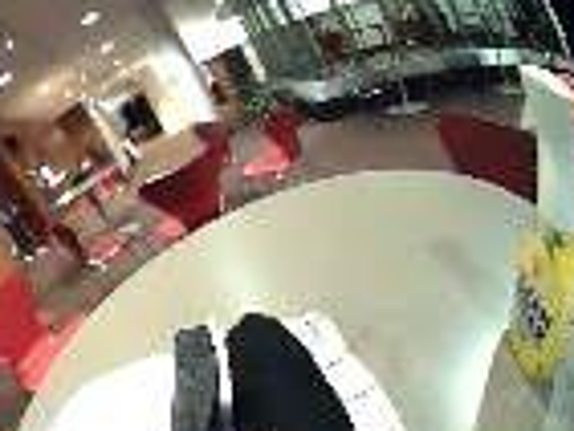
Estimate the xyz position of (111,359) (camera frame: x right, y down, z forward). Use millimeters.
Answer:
(-267, 234, 424)

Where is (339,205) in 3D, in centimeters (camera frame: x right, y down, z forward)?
(10.5, -2.1, 69.2)

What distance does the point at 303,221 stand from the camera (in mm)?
667

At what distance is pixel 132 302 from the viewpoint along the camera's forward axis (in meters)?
0.561

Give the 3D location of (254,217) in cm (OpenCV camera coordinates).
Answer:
(-7.1, 0.4, 73.5)

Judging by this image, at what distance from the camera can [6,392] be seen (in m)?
1.267

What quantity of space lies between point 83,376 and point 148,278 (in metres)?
0.271

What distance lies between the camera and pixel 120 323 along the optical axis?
510 millimetres

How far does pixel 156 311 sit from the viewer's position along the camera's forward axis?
521 millimetres

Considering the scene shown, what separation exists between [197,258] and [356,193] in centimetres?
35.8

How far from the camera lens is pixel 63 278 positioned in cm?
270.7

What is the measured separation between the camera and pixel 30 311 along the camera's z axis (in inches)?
42.33

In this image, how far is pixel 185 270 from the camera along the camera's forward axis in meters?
0.621

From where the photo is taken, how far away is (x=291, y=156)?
224.7 cm
